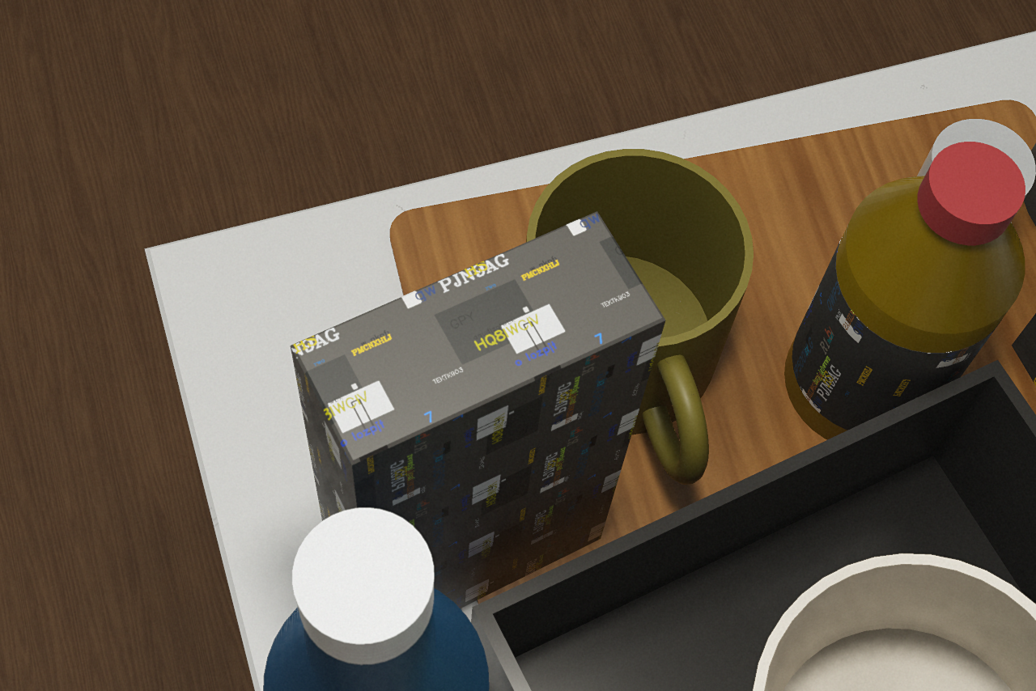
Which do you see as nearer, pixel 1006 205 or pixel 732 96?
pixel 1006 205

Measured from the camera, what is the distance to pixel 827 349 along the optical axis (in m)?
0.56

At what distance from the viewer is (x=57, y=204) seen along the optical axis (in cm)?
157.3

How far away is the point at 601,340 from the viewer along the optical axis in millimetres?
415

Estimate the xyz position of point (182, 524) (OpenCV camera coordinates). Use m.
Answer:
(-0.306, 0.164, 1.432)

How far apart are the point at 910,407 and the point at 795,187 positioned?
153 mm

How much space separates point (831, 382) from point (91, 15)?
51.11 inches

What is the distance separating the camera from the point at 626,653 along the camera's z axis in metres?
0.56

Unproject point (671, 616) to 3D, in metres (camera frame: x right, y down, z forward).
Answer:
(0.055, 0.098, 0.565)

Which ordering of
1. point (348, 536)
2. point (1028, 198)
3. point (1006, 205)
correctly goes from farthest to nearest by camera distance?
point (1028, 198), point (1006, 205), point (348, 536)

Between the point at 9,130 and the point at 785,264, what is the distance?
3.851 ft

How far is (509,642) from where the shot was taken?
53.1 cm

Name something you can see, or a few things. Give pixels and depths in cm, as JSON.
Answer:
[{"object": "bottle", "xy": [910, 290], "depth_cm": 50.5}]

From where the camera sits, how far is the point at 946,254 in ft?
1.62

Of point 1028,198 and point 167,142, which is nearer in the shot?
point 1028,198

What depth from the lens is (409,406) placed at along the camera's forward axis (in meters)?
0.40

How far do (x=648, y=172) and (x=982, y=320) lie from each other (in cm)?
13.3

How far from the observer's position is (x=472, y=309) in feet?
1.37
